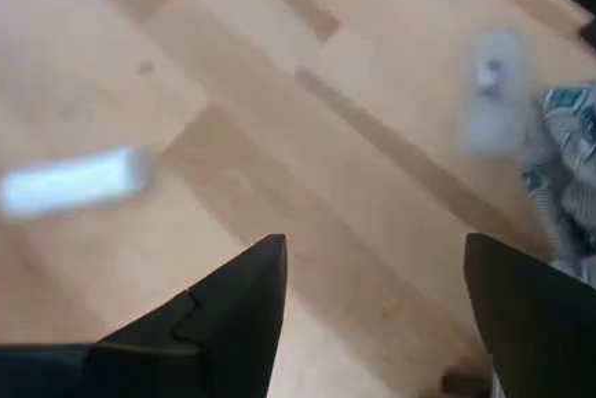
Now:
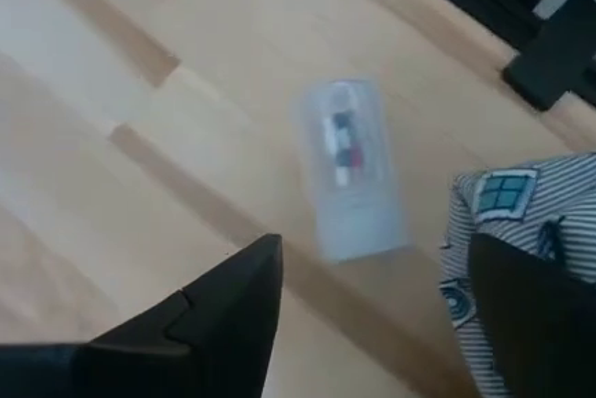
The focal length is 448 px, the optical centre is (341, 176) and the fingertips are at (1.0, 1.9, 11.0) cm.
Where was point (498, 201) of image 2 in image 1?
[561, 102]
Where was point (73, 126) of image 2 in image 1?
[269, 66]
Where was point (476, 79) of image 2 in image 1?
[558, 35]
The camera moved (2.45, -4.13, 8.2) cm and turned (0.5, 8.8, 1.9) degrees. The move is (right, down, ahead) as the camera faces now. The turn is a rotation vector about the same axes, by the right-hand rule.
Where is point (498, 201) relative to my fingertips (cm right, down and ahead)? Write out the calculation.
In image 1: (561, 102)
Lens distortion: small
Without the rotation = (561, 102) rotated by (-0.5, -8.8, -1.9) degrees = (478, 105)
Shift in y = 105 - 201 = -96 px
Pixels from centre = 105 - 176 = -71 px
Depth = (focal length · move down - pixels from centre · move ahead) / shift = (448 · (-4.13) - (-71) · 8.2) / (-96) = (-1850.24 - (-582.2)) / (-96) = -1268.04 / (-96) = 13.2 cm
Right of the camera = (x - centre x) · depth / focal length = (498 - 341) · 13.2 / 448 = 4.6 cm
Down from the camera = (y - centre y) · depth / focal length = (201 - 176) · 13.2 / 448 = 0.7 cm
Offset = (right, down, depth) - fingertips = (4.6, 0.7, 13.2) - (1.0, 1.9, 11.0) = (3.6, -1.2, 2.2) cm
Would the fingertips close on that exact spot? no
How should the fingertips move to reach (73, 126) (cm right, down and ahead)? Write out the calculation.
In image 1: (269, 66)
Lens distortion: small
Without the rotation = (269, 66) rotated by (-0.5, -8.8, -1.9) degrees = (193, 70)
Shift in x = 193 - 73 = 120 px
Pixels from centre = 193 - 341 = -148 px
Depth = (focal length · move right - pixels from centre · move ahead) / shift = (448 · 2.45 - (-148) · 8.2) / 120 = (1097.6 - (-1213.6)) / 120 = 2311.2 / 120 = 19.3 cm
Right of the camera = (x - centre x) · depth / focal length = (73 - 341) · 19.3 / 448 = -11.5 cm
Down from the camera = (y - centre y) · depth / focal length = (126 - 176) · 19.3 / 448 = -2.2 cm
Offset = (right, down, depth) - fingertips = (-11.5, -2.2, 19.3) - (1.0, 1.9, 11.0) = (-12.5, -4.1, 8.3) cm
Would the fingertips close on that exact spot? no
